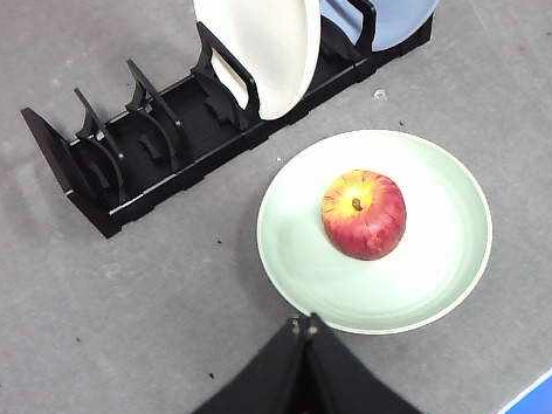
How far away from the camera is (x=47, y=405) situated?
442 millimetres

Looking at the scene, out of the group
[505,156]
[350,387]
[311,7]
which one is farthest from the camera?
[505,156]

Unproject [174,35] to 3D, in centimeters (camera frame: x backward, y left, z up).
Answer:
(-65.3, 12.0, 20.5)

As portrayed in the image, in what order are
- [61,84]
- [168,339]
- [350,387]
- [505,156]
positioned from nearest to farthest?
[350,387] → [168,339] → [505,156] → [61,84]

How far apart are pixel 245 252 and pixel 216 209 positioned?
55 mm

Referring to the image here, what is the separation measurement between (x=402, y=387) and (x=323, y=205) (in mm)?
157

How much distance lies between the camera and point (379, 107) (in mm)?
550

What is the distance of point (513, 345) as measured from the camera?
1.336 feet

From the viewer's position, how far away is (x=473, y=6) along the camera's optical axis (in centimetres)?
60.2

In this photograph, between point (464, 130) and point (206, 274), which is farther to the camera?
point (464, 130)

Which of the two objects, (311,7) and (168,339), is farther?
(168,339)

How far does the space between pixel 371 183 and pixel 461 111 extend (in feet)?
0.56

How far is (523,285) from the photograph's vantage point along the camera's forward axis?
431 millimetres

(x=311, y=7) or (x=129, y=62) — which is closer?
(x=311, y=7)

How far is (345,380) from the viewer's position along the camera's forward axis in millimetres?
93

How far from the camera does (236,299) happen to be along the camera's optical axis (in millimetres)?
465

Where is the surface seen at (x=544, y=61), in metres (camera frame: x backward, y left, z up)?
(-0.547, -0.279, 0.152)

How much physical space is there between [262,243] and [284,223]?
0.03 meters

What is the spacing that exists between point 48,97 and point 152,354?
0.34 metres

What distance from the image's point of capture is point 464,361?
0.41m

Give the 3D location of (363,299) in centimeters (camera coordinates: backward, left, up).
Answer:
(-44.1, -7.3, -7.8)

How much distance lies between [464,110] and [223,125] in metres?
0.24

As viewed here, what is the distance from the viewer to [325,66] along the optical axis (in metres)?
0.56
